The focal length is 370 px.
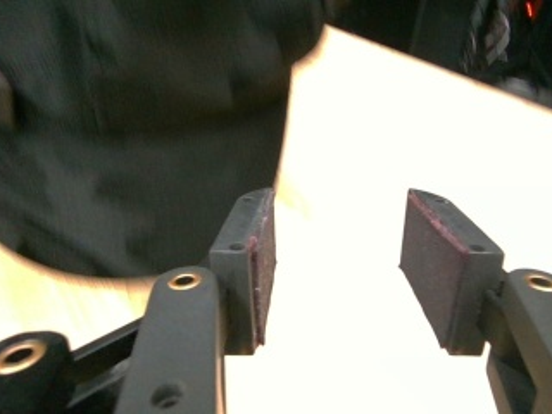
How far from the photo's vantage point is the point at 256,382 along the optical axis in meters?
0.22

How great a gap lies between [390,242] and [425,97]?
24.1cm

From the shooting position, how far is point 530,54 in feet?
5.21

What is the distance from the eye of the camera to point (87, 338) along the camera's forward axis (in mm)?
252

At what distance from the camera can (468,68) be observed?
1.54 meters

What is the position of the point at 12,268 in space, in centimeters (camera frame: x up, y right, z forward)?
(-4.7, -20.2, 30.2)

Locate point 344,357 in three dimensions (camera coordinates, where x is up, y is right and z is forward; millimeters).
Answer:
(-94, 43, 227)

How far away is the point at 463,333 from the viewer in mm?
74

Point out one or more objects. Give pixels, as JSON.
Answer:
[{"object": "black bag", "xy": [118, 130]}]

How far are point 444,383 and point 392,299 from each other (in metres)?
0.06

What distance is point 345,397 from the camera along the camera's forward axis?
0.21 metres

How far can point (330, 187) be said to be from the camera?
0.34m

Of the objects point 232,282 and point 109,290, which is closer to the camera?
point 232,282

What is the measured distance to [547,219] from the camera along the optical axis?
0.29 m

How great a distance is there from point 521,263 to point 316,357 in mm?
170

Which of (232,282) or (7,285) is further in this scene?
(7,285)

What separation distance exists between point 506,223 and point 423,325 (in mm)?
125

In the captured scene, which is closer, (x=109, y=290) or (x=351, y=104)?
(x=109, y=290)
